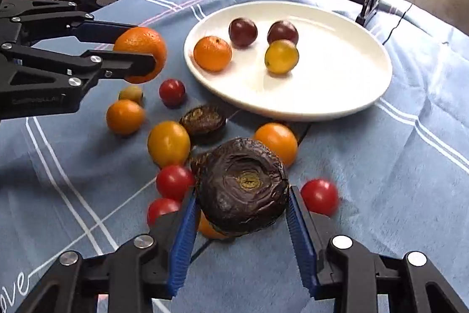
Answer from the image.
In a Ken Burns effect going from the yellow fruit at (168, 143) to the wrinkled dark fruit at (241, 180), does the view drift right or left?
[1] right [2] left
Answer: 1
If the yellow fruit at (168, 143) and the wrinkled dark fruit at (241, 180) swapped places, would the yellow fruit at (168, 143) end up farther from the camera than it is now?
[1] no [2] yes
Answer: 1
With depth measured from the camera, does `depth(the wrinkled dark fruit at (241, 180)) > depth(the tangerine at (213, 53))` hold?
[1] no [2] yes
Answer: 1
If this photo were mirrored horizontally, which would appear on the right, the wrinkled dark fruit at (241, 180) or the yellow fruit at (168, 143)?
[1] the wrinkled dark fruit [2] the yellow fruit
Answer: 2
